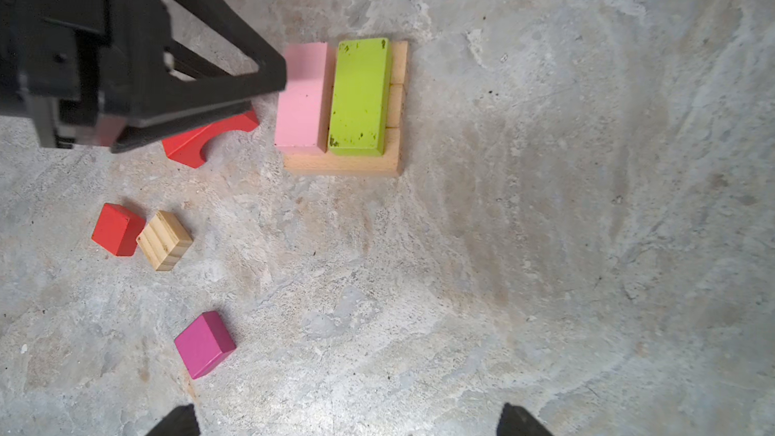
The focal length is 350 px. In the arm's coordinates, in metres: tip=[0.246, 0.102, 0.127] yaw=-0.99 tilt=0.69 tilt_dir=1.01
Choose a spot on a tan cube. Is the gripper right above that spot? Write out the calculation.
Tan cube: pixel (163, 240)
Going straight down, the gripper lands at: (406, 350)
Error right in the image ≈ -0.170 m
Error up in the image ≈ 0.066 m
Image right, in the arm's axes = (cos(yaw), sin(yaw)) = (cos(-0.99), sin(-0.99)) = (0.549, -0.836)
Image up, in the arm's axes = (-sin(yaw), cos(yaw)) = (0.836, 0.549)
Move = error right × image right + error up × image up = -0.170 × (0.549, -0.836) + 0.066 × (0.836, 0.549) = (-0.038, 0.178) m
New position = tip + move = (0.246, 0.102) + (-0.038, 0.178) = (0.208, 0.280) m
Distance to move = √((-0.038)² + 0.178²) = 0.182 m
Lined up (within 0.02 m)? 0.182 ≥ 0.02, so no
